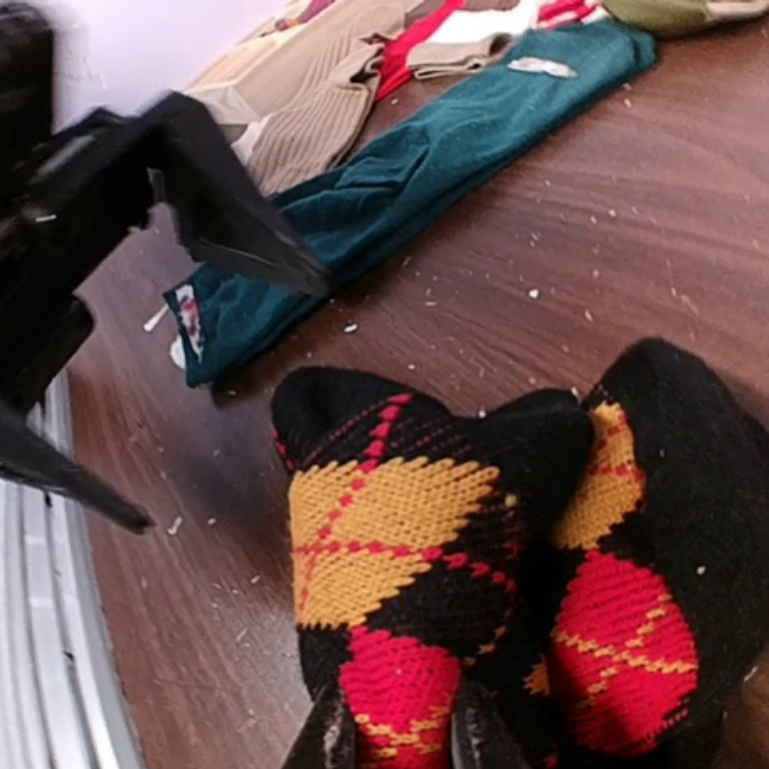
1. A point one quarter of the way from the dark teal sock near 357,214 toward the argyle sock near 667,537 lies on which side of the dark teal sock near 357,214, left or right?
Right
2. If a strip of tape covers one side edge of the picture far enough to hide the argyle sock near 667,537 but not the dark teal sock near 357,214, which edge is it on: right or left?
Right
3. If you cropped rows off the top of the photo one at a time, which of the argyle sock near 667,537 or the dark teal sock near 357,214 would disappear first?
The dark teal sock
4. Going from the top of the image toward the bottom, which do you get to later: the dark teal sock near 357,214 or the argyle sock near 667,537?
The argyle sock
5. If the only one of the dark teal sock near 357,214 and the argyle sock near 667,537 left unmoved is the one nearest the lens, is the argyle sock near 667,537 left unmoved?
Yes
